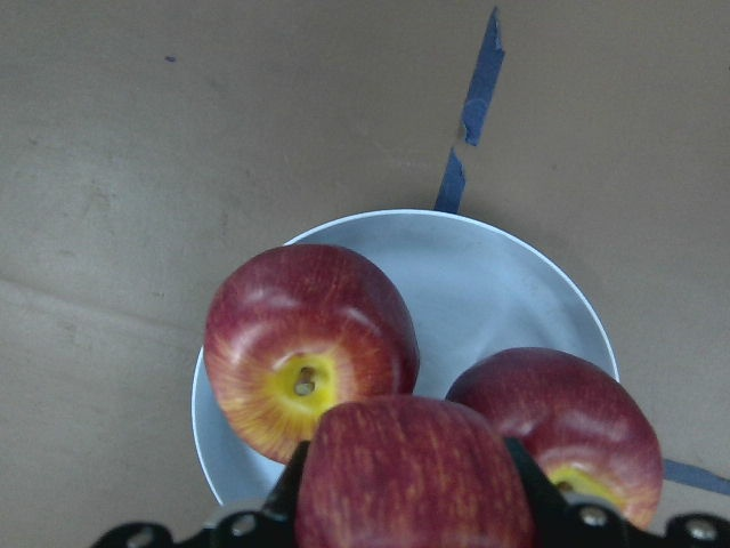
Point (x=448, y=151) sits 22.3 centimetres from the camera.
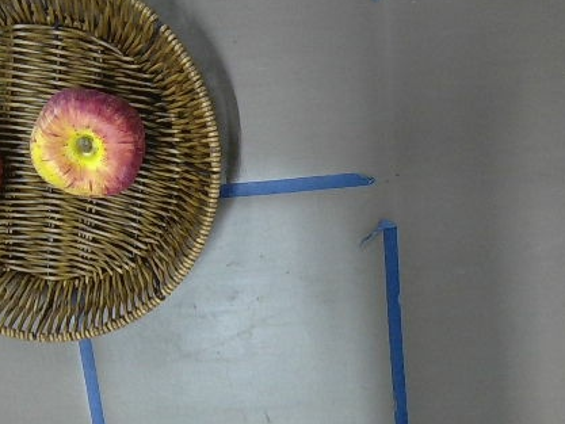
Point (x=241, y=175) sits 46.2 centimetres from the camera.
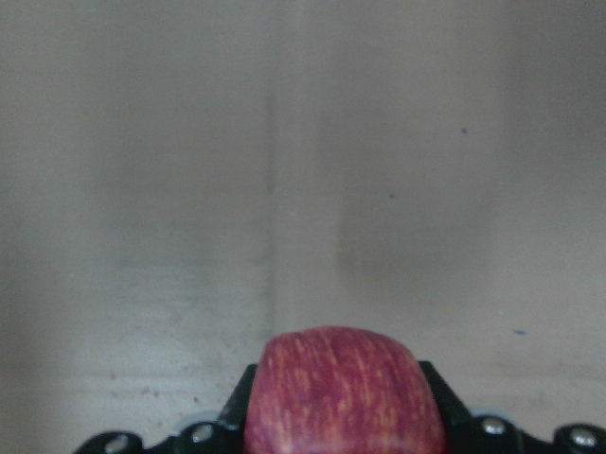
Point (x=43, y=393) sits 24.4 centimetres from the camera.
